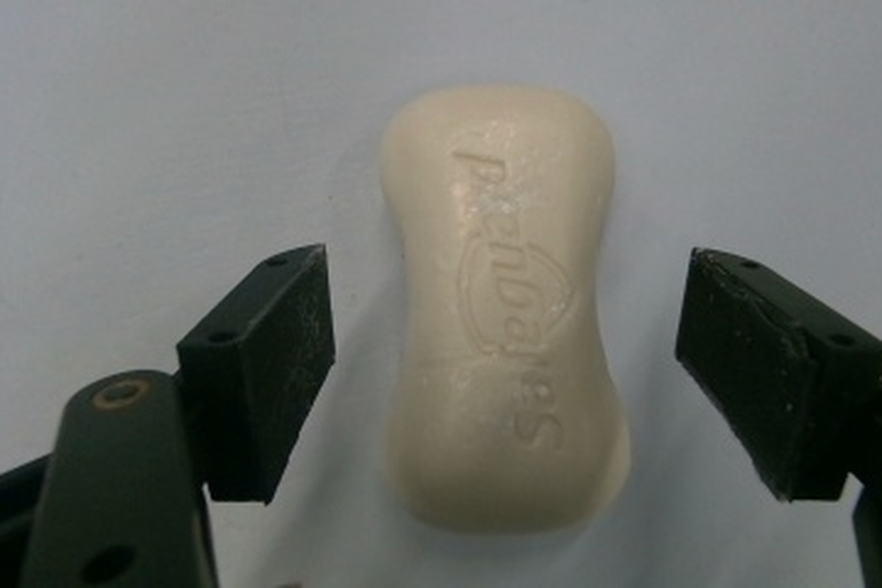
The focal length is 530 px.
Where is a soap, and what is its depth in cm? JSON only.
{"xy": [505, 422], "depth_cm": 9.9}
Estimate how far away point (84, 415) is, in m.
0.066
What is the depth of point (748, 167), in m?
0.142
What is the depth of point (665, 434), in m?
0.133
